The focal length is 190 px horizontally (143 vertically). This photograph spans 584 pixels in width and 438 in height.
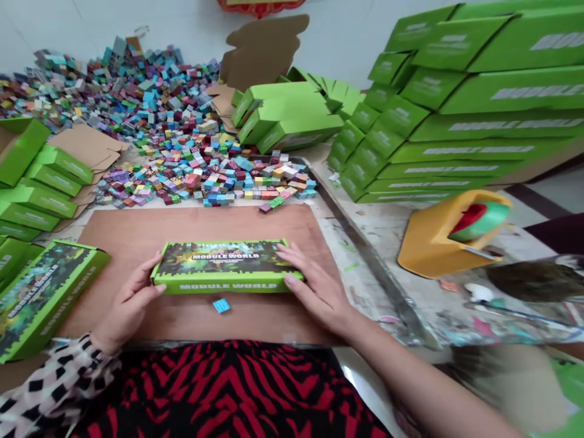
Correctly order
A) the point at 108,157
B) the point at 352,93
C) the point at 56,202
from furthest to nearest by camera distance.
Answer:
the point at 352,93
the point at 108,157
the point at 56,202

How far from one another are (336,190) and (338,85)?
50.1 centimetres

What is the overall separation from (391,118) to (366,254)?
12.13 inches

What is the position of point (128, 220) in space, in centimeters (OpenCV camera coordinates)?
(-35.8, 0.5, 33.3)

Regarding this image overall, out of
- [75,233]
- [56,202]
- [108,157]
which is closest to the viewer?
[56,202]

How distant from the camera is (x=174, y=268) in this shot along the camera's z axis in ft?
0.794

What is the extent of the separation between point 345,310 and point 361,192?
1.126ft

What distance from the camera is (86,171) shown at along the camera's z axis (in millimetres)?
321

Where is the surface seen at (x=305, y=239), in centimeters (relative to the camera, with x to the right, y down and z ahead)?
(2.2, 5.6, 43.1)

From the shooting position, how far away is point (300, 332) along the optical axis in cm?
32.3

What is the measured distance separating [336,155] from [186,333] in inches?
24.65

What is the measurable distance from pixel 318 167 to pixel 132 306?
60.7cm

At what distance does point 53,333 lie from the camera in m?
0.175

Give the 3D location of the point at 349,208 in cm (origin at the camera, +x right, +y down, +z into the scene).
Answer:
(11.3, -3.0, 52.4)

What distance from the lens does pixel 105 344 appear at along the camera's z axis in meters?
0.155

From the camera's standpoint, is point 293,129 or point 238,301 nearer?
point 238,301

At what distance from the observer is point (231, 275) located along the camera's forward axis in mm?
260

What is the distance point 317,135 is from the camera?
600 millimetres

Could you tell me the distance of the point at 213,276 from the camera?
25.1 centimetres

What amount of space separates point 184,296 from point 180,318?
0.042 meters

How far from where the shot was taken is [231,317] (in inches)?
11.47

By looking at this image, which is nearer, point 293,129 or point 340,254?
point 340,254

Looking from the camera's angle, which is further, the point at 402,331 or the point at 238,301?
the point at 402,331
